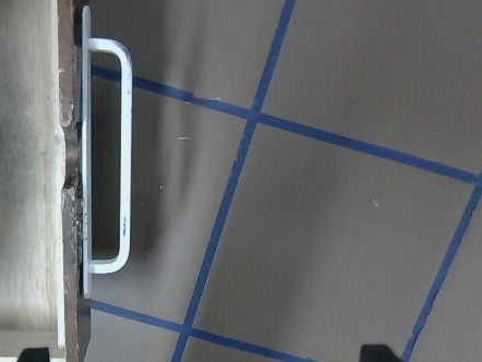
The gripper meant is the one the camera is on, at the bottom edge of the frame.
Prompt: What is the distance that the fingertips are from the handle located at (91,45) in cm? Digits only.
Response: 25.7

